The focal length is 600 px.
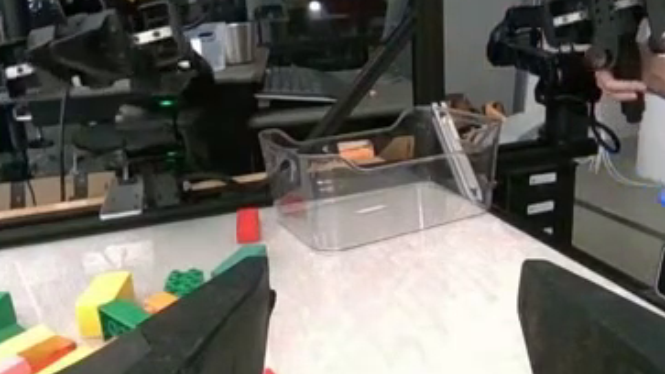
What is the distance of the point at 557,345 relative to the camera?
90mm

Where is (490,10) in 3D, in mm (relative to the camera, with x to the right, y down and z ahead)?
(431, -484, 1624)

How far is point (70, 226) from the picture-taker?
0.745 m

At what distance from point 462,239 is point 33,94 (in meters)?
0.456

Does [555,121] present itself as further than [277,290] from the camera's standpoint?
Yes

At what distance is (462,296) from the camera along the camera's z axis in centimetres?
50.6

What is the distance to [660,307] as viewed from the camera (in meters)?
0.457

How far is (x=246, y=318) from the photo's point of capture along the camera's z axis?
9.0 centimetres

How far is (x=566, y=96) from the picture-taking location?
2.836 ft

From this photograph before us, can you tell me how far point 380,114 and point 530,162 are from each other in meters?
0.235

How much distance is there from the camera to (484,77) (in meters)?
1.668

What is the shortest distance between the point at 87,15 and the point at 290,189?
26.9 cm

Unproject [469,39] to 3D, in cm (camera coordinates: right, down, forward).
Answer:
(38.2, -41.0, 165.1)

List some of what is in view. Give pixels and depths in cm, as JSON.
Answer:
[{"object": "blocks", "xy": [13, 345], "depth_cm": 42.4}]

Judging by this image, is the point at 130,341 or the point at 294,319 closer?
the point at 130,341

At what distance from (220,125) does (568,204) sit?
603mm

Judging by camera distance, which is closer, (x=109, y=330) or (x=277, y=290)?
(x=109, y=330)

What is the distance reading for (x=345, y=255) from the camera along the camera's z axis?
61.1 cm
